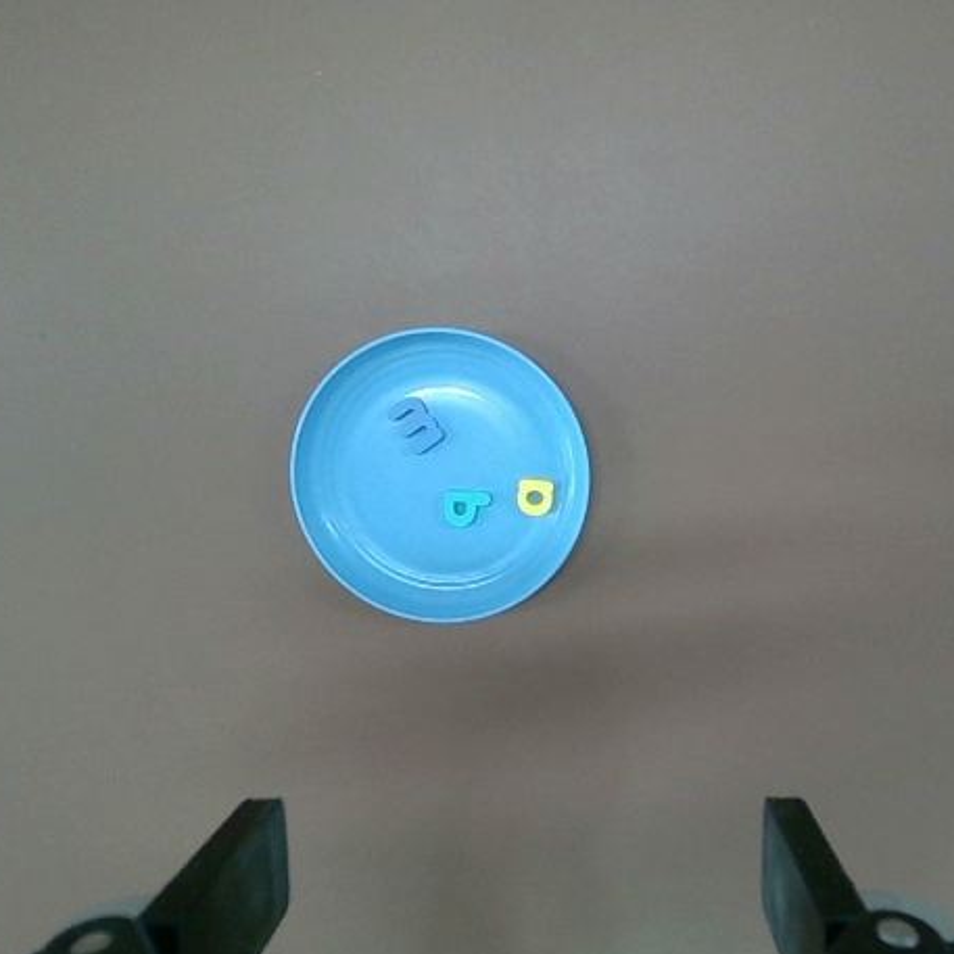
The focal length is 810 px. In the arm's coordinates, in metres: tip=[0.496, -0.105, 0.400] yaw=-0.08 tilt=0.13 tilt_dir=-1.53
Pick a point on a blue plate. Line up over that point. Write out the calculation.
Blue plate: pixel (374, 533)
Going straight down, the gripper lands at: (553, 476)
Offset right in the image: about -0.125 m
Offset up in the image: about -0.036 m
Image right, in the arm's axes = (cos(yaw), sin(yaw)) = (cos(-0.08), sin(-0.08)) = (0.997, -0.080)
Image up, in the arm's axes = (-sin(yaw), cos(yaw)) = (0.080, 0.997)
Move = offset right * image right + offset up * image up = -0.125 * (0.997, -0.080) + (-0.036) * (0.080, 0.997) = (-0.128, -0.026) m
New position = tip + move = (0.496, -0.105) + (-0.128, -0.026) = (0.368, -0.131) m
Distance to move = sqrt((-0.128)^2 + (-0.026)^2) = 0.131 m
Lined up to begin with (within 0.02 m)? 0.131 >= 0.02, so no
